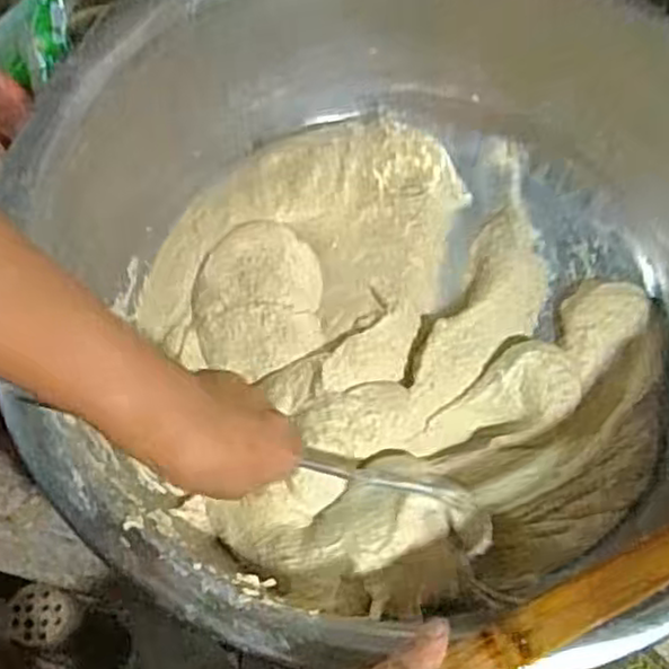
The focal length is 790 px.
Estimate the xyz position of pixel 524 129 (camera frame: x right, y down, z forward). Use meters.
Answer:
(0.178, -0.183, 0.793)

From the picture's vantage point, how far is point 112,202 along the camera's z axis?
30.98 inches

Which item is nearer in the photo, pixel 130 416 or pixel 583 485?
pixel 130 416

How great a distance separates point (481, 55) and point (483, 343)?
261 mm

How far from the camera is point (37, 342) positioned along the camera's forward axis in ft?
1.143

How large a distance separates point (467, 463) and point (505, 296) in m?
0.166

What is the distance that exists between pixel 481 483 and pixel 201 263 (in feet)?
1.026

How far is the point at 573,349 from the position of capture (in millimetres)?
695

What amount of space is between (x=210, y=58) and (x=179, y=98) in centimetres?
4.4

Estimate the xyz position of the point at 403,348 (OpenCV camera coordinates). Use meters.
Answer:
(0.059, 0.017, 0.684)

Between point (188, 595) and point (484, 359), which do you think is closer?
point (188, 595)

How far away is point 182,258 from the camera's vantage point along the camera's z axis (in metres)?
0.731

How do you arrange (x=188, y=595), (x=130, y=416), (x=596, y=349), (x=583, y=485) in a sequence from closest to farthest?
(x=130, y=416), (x=188, y=595), (x=583, y=485), (x=596, y=349)

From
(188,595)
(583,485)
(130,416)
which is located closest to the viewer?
(130,416)

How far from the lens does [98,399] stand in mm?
378

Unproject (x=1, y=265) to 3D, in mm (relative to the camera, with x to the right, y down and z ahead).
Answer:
(-134, -25, 327)

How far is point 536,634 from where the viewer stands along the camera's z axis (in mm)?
420

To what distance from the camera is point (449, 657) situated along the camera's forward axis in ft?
1.371

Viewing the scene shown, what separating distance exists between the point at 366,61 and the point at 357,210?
13.2 cm

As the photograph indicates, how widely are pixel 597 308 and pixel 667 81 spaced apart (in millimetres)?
190

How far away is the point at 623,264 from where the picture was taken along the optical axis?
75.1 cm

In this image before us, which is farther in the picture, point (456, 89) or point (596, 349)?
point (456, 89)

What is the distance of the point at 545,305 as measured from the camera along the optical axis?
0.738 meters
